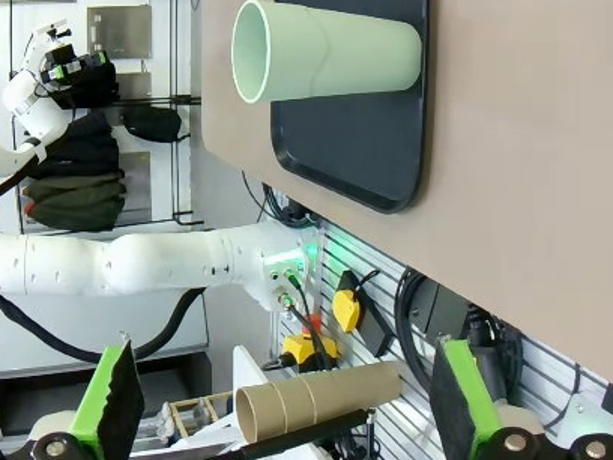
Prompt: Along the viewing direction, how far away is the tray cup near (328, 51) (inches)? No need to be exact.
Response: Around 17 in.

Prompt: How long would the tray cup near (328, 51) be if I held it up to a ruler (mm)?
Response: Estimated 172 mm.

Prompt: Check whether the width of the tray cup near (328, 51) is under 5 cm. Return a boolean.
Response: false

